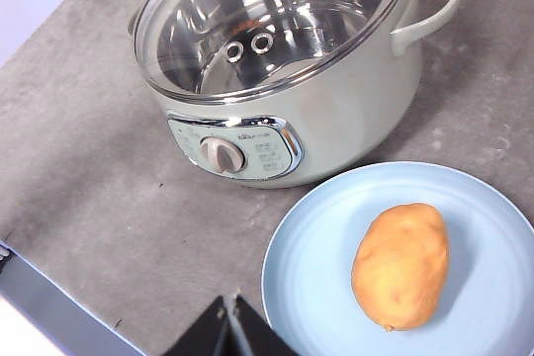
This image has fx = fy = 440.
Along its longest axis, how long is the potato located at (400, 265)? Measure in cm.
~8.8 cm
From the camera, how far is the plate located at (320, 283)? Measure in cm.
~37.0 cm
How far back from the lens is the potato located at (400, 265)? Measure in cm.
~29.7 cm
